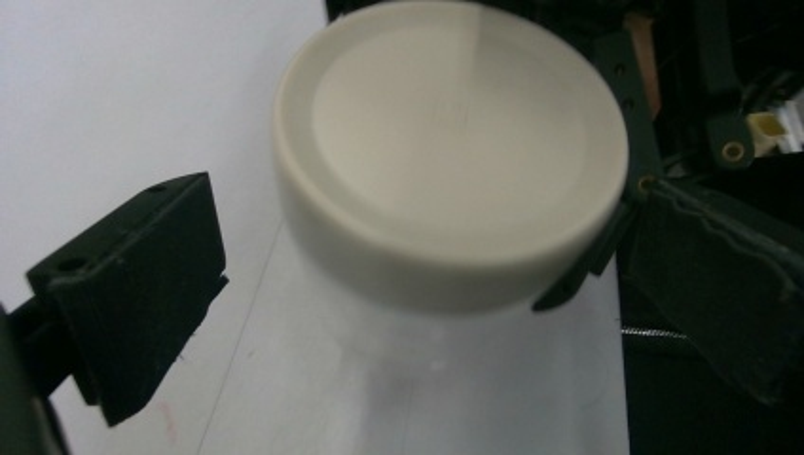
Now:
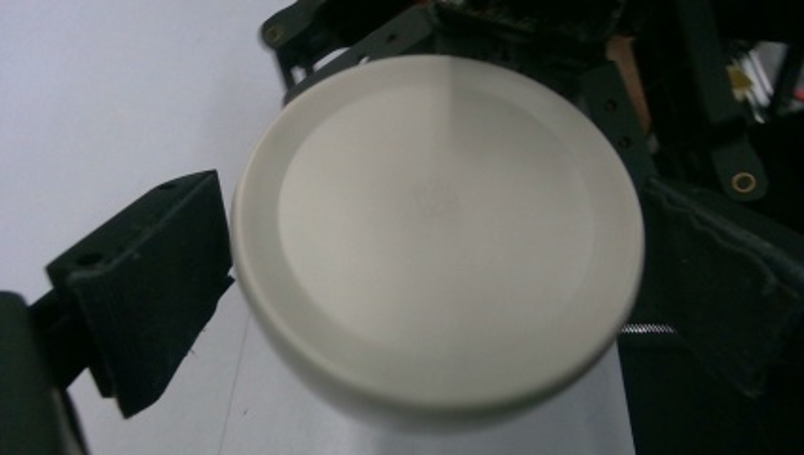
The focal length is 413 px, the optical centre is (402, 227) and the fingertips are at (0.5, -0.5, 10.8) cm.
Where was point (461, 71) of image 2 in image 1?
[489, 16]
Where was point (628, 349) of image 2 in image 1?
[634, 350]
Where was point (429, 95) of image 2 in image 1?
[458, 33]
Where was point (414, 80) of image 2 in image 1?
[446, 20]
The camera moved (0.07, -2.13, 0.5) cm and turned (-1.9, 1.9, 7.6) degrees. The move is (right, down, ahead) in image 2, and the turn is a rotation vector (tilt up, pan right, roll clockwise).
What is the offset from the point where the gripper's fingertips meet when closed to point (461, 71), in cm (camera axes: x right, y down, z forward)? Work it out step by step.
In image 1: (489, 16)
Lens distortion: small
Corrected for the turn = (489, 16) rotated by (1.9, -1.9, -7.6) degrees = (446, -9)
Disparity in y = -9 - 71 = -80 px
Pixels from centre = -9 - 227 = -236 px
Depth = (focal length * move down - pixels from centre * move ahead) / disparity = (413 * (-2.13) - (-236) * 0.5) / (-80) = (-879.69 - (-118)) / (-80) = -761.69 / (-80) = 9.5 cm
Right of the camera = (x - centre x) * depth / focal length = (461 - 402) * 9.5 / 413 = 1.4 cm
Down from the camera = (y - centre y) * depth / focal length = (71 - 227) * 9.5 / 413 = -3.6 cm
Offset = (right, down, depth) - fingertips = (1.4, -3.6, 9.5) - (0.5, -0.5, 10.8) = (0.9, -3.1, -1.3) cm
Between the fingers? no
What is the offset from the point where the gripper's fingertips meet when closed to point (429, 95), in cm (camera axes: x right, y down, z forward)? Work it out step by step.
In image 1: (458, 33)
Lens distortion: small
Corrected for the turn = (458, 33) rotated by (1.9, -1.9, -7.6) degrees = (418, 12)
Disparity in y = 12 - 95 = -83 px
Pixels from centre = 12 - 227 = -215 px
Depth = (focal length * move down - pixels from centre * move ahead) / disparity = (413 * (-2.13) - (-215) * 0.5) / (-83) = (-879.69 - (-107.5)) / (-83) = -772.19 / (-83) = 9.3 cm
Right of the camera = (x - centre x) * depth / focal length = (429 - 402) * 9.3 / 413 = 0.6 cm
Down from the camera = (y - centre y) * depth / focal length = (95 - 227) * 9.3 / 413 = -3.0 cm
Offset = (right, down, depth) - fingertips = (0.6, -3.0, 9.3) - (0.5, -0.5, 10.8) = (0.1, -2.5, -1.5) cm
Between the fingers? no
